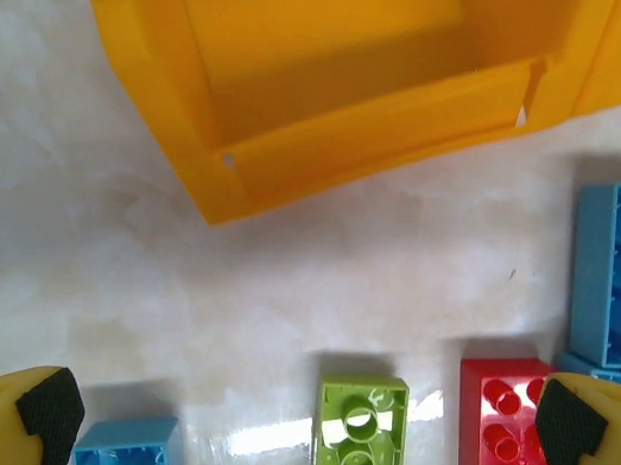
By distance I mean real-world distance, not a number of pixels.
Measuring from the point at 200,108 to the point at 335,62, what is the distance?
6.1 centimetres

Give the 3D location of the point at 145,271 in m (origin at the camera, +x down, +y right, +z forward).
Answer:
(0.015, -0.062, 0.176)

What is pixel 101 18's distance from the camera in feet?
0.312

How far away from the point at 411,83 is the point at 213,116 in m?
0.074

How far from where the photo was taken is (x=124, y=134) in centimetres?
17.3

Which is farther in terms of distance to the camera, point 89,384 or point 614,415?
point 89,384

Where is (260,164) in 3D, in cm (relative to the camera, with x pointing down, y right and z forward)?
(-2.0, -1.4, 13.4)

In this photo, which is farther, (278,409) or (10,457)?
(278,409)

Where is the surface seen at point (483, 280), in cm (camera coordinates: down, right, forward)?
(1.9, 6.8, 18.3)

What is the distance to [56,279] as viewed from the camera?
174 millimetres

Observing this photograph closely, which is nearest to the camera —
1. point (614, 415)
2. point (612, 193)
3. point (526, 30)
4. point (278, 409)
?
point (614, 415)

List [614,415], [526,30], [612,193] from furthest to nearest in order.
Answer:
[612,193]
[526,30]
[614,415]

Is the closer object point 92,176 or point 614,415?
point 614,415

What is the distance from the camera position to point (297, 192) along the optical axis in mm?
146

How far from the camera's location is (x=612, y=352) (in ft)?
0.552

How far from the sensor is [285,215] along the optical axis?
178 millimetres

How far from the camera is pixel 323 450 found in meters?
0.175

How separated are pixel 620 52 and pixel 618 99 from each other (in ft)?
0.068

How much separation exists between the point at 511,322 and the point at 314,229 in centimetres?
8.6

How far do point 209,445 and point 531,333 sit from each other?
0.133 meters

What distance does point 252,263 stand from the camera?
178 mm

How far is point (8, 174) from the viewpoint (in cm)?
17.1

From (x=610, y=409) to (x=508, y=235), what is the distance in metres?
0.115
